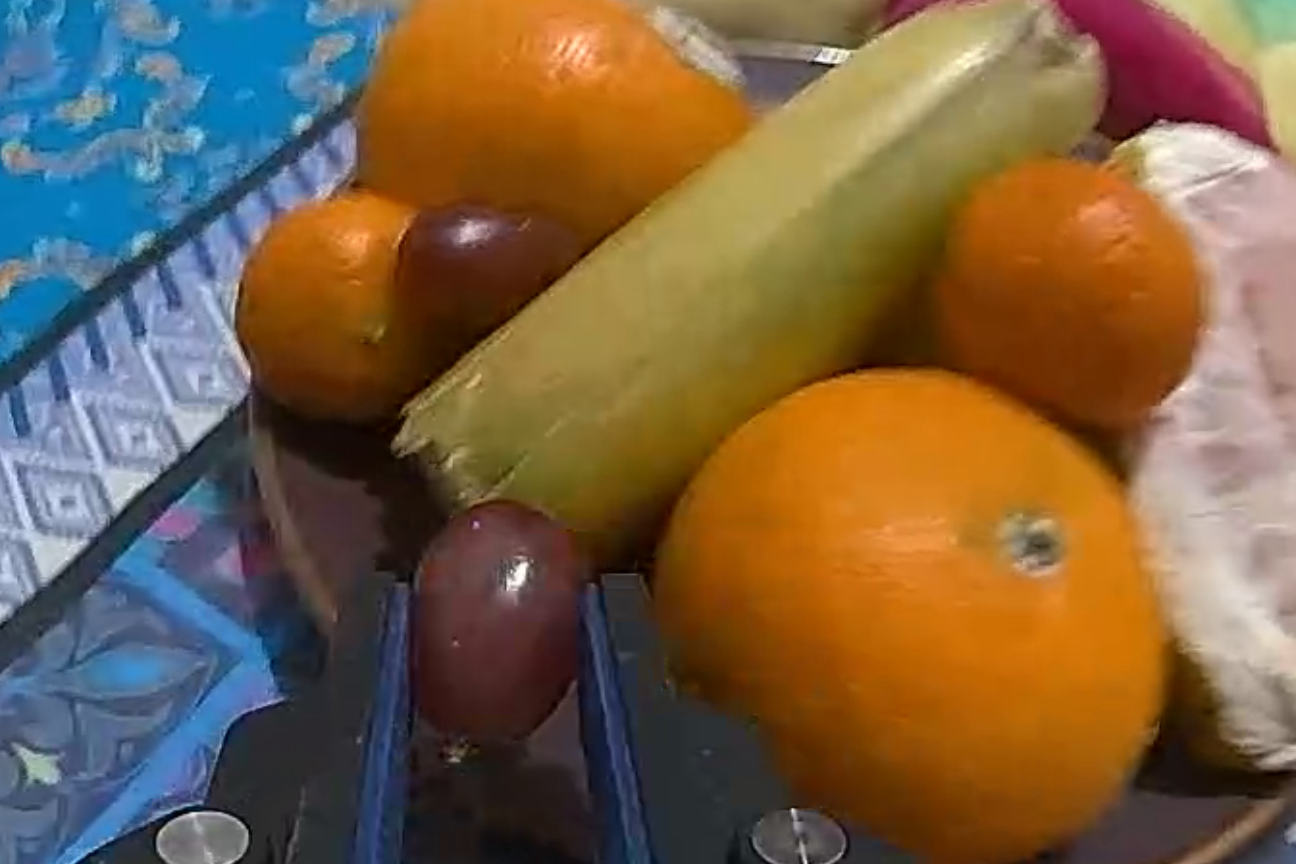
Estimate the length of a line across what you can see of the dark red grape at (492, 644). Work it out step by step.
True size ≈ 2.5 cm
Edge pixels: (481, 740), (510, 502)
Apparent size = √((510 - 481)² + (740 - 502)²) = 240 px
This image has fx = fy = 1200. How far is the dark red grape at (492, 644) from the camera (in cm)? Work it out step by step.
Depth = focal length · true size / apparent size = 1200 · 2.5 / 240 = 12.5 cm
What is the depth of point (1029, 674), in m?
0.107
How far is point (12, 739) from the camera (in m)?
0.158
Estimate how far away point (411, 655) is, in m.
0.118
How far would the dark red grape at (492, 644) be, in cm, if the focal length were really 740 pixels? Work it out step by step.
Depth = focal length · true size / apparent size = 740 · 2.5 / 240 = 7.7 cm
